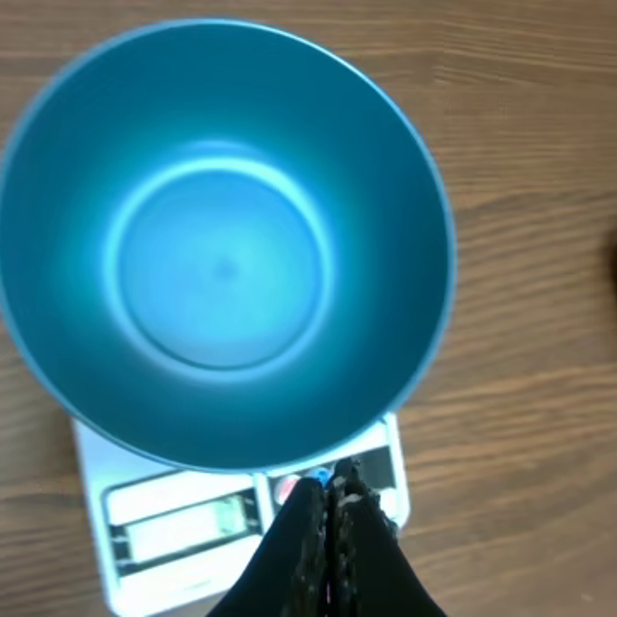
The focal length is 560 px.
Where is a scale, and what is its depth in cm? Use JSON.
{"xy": [180, 521], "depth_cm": 25.6}
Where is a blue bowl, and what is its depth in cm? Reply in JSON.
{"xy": [221, 237], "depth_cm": 26.1}
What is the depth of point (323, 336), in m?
0.264
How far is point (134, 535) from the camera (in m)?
0.249
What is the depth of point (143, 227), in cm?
24.7
